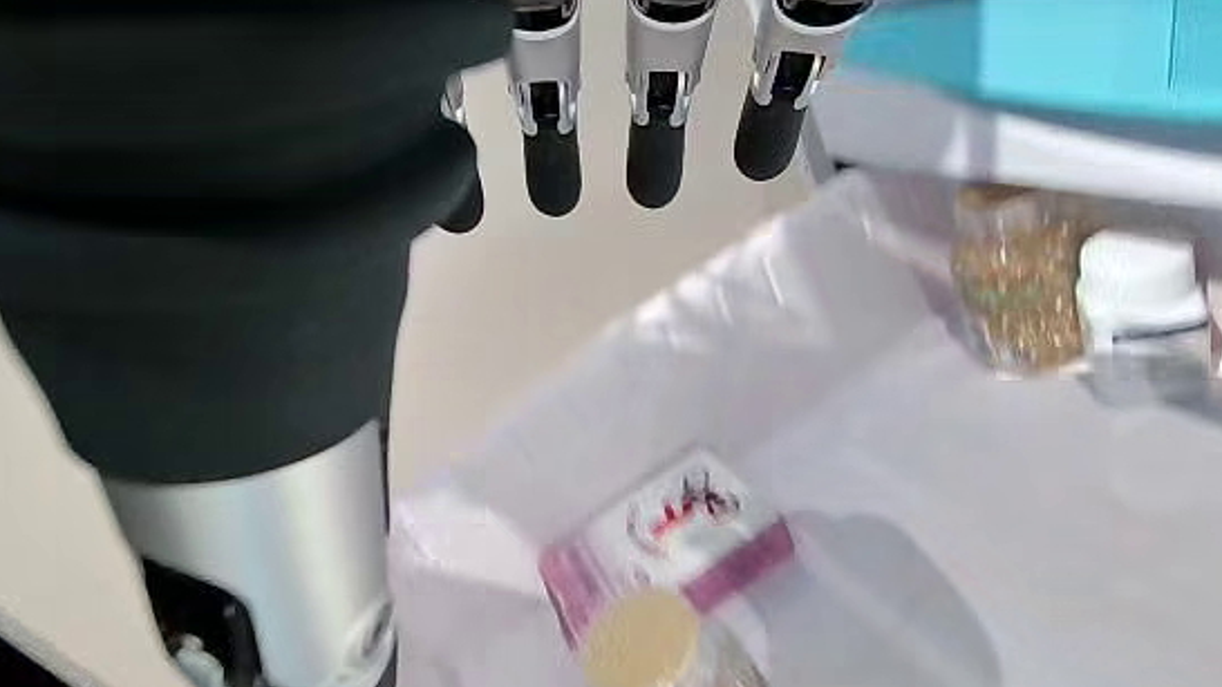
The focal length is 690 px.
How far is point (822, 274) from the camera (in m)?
0.353
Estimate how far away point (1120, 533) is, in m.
0.246
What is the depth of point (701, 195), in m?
0.620
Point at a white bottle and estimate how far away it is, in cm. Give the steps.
Location: (1144, 309)
Edge pixels: (1143, 236), (1143, 401)
Apparent size = 401 - 236 = 165 px
Actual size ≈ 6.9 cm
Distance from the camera = focal length · actual size / apparent size = 690 · 6.9 / 165 = 28.9 cm
